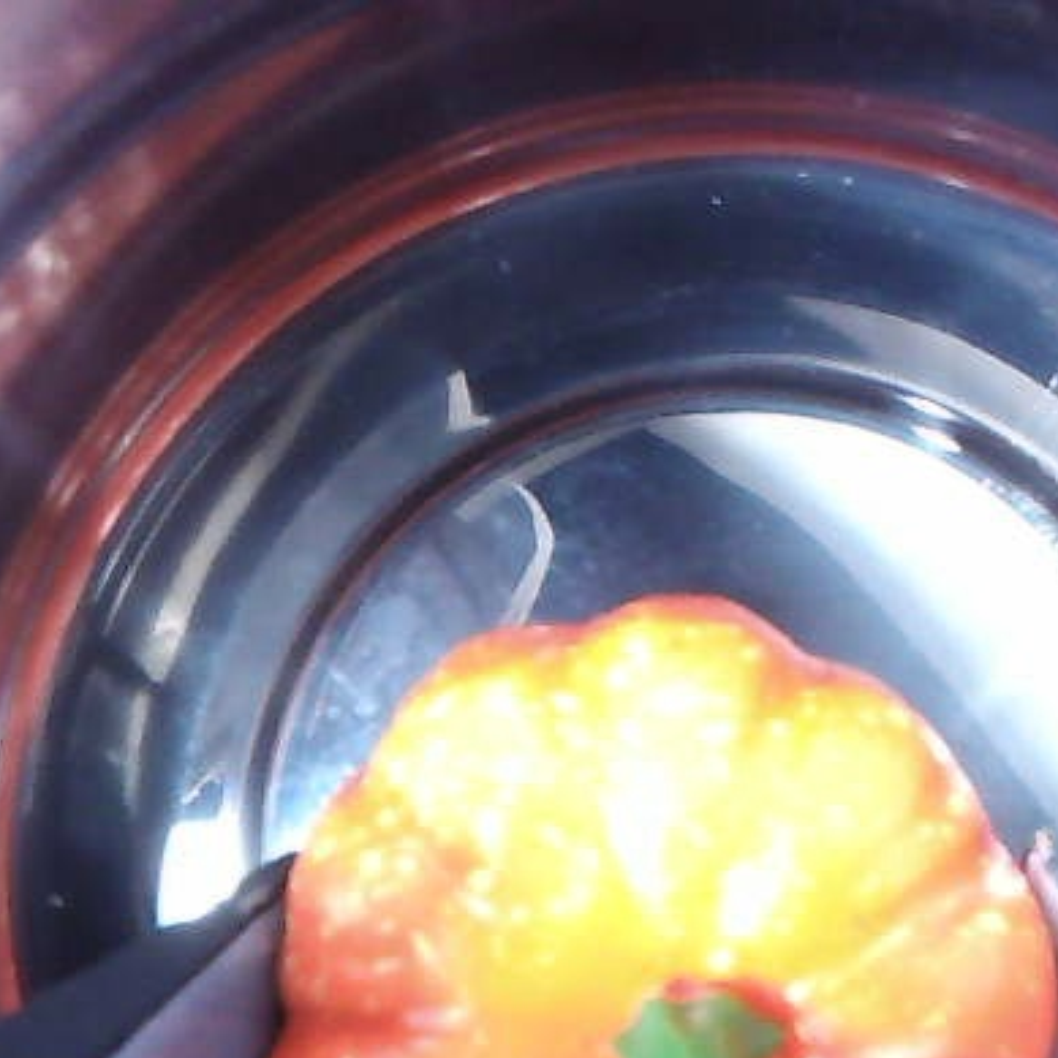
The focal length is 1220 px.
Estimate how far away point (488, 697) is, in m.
0.114
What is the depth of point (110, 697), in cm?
15.7
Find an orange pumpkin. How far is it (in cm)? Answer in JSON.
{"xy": [656, 928], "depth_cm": 10.7}
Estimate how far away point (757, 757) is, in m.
0.111
